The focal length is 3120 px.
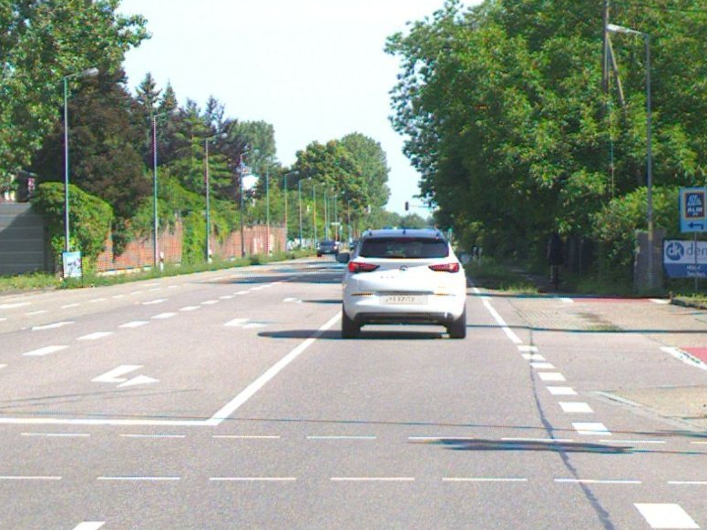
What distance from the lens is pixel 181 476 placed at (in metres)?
19.6

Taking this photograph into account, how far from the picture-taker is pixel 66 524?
16.3 meters

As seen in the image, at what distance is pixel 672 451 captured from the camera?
2193 cm

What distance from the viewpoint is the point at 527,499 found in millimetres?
17870

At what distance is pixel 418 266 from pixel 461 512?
90.5ft

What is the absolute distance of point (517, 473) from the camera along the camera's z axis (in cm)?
1980

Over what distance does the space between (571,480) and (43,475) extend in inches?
130

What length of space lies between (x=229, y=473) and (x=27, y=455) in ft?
6.49

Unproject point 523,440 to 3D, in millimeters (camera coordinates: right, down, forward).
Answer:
(1259, 1290, 23136)

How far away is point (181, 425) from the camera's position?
24.6m

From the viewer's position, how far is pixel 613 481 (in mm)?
19370

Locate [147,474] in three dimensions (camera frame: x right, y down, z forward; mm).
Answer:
(-1303, 1314, 19715)

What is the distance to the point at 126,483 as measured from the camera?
18929mm

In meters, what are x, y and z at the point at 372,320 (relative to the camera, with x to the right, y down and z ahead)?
(0.27, 0.79, 45.19)

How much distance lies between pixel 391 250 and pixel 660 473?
24.9 meters

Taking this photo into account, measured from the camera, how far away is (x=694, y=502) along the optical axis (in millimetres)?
17996
